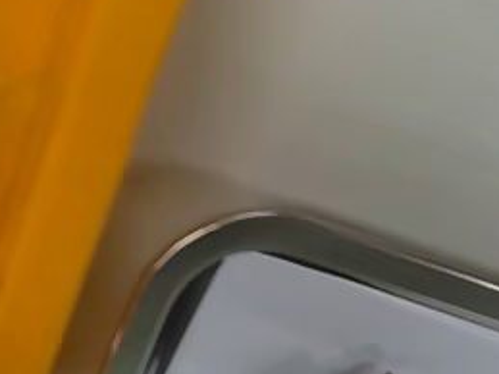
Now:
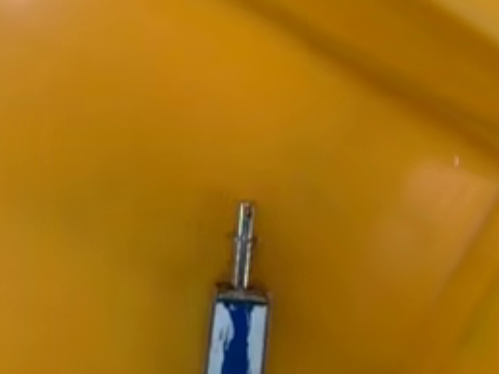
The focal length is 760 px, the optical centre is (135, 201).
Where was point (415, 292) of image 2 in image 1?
out of view
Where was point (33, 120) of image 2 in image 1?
out of view
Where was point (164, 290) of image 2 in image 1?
out of view
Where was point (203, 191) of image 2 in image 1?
out of view
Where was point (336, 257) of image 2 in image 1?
out of view
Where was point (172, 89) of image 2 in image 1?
out of view
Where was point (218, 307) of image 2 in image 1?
out of view
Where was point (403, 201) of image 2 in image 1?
out of view
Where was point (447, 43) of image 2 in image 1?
out of view
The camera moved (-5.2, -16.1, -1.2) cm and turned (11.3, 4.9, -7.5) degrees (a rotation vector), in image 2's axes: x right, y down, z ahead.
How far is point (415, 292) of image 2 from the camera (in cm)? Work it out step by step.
Same point in image 1: out of view, so can't triangulate
Estimated depth ≈ 21.4 cm
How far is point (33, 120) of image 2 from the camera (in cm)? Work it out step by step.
Same point in image 1: out of view, so can't triangulate
Estimated depth ≈ 19.4 cm
